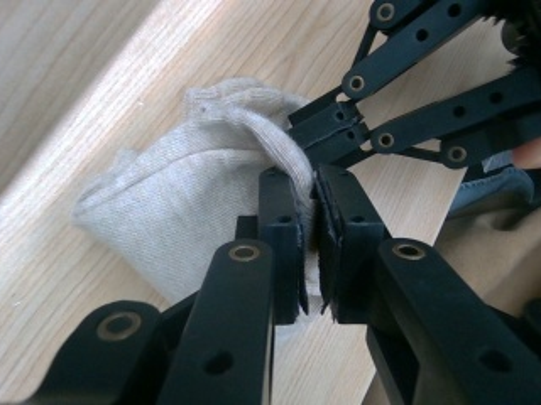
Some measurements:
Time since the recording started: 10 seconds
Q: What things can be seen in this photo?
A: A light grey piece of fabric, two black grippers, a light wooden surface, and part of a person at the right edge.
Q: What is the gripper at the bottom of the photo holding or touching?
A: A light grey fabric item
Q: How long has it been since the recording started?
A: It has been 10 seconds since the recording started.
Q: distance camera the point at (73, 287)
Report lengths in cm. Tell me briefly.
A: Around 13.1 centimetres.
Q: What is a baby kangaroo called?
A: A joey
Q: Judging by depth only, is the point at (298, 48) nearer to the viewer than the spot near (173, 203)?
A: no
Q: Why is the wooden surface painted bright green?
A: The wooden surface isn't green; it is a light tan colour with visible grain.
Q: Measure the straight-line distance from the point at (360, 63) to the spot near (173, 203). Report lengths in cm. Tell me briefly.
A: Estimated: 7.4 centimetres.
